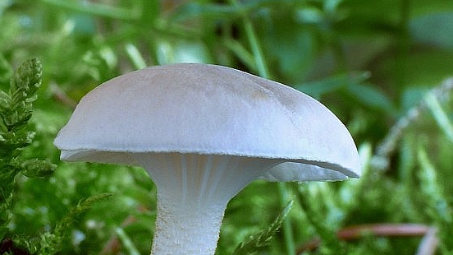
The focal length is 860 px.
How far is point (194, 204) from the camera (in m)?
0.119
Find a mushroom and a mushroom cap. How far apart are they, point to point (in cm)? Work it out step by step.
Mushroom: pixel (193, 201), depth: about 11.8 cm
Mushroom cap: pixel (209, 122), depth: about 10.1 cm
Offset in the image plane: about 0.9 cm
Depth offset = 11.8 - 10.1 = 1.7 cm
Total distance = sqrt(offset in the image plane^2 + depth offset^2) = sqrt(0.9^2 + 1.7^2) = 1.9 cm
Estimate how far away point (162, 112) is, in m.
0.101
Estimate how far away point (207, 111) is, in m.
0.102
